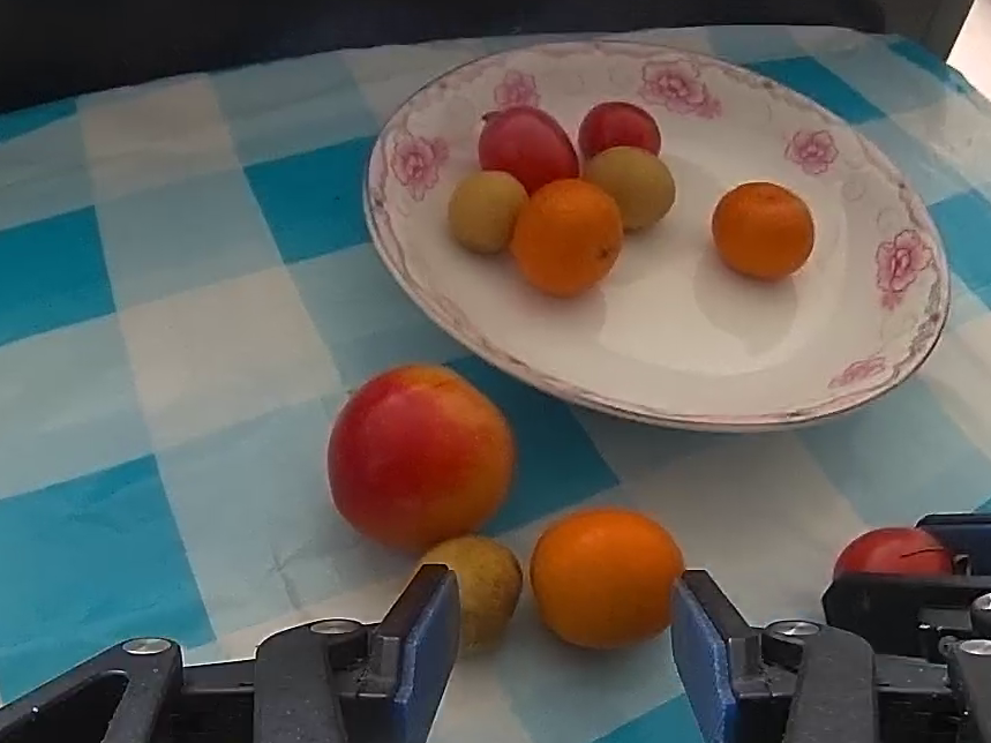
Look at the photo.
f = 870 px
Wedging a spacer between the orange near (603, 567) and the big red fruit near (423, 451), should it be placed just right or left of the orange near (603, 567) in the image?
(A) right
(B) left
(B) left
If an object sitting exactly at the photo's centre swapped places with the plate near (680, 343), which way would that object move, left or right?
(A) left
(B) right
(B) right
In standard image coordinates, is the x value of the plate near (680, 343) less than half the image width?
(A) no
(B) yes
(A) no
Suppose the orange near (603, 567) stays put and the big red fruit near (423, 451) is blown away from it. Would the big red fruit near (423, 451) drift to the right in the photo?
(A) yes
(B) no
(B) no
